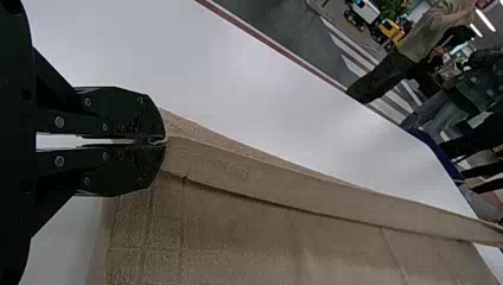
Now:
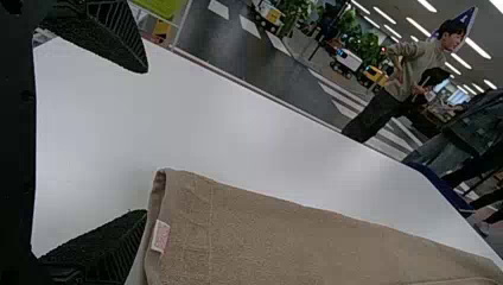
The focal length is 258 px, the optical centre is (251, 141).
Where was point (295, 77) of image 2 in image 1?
[305, 25]
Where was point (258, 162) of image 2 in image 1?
[258, 129]
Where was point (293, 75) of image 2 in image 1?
[303, 22]
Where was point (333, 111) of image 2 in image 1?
[341, 66]
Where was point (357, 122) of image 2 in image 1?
[365, 82]
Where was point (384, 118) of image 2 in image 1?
[394, 80]
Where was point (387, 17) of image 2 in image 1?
out of view
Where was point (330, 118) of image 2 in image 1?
[336, 73]
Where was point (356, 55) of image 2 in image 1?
[374, 5]
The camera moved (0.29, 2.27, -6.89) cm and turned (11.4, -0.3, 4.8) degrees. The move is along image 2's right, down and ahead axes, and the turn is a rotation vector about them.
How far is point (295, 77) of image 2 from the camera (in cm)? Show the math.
In image 1: (305, 25)
Lens distortion: small
Without the rotation = (305, 25) rotated by (-11.4, 0.3, -4.8) degrees = (296, 78)
Parallax in x = 296 − 295 = 1 px, too small to triangulate
Depth by eye ≈ 513.7 cm
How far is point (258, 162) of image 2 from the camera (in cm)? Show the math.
In image 1: (258, 129)
Lens distortion: small
Without the rotation = (258, 129) rotated by (-11.4, 0.3, -4.8) degrees = (261, 180)
Parallax in y = 180 − 162 = 18 px
Pixels from centre = 180 − 141 = 39 px
Depth = (focal length × move down − pixels from centre × move ahead) ÷ parallax = (258 × 2.27 − 39 × (-6.89)) ÷ 18 = (585.66 − (-268.71)) ÷ 18 = 854.37 ÷ 18 = 47.5 cm
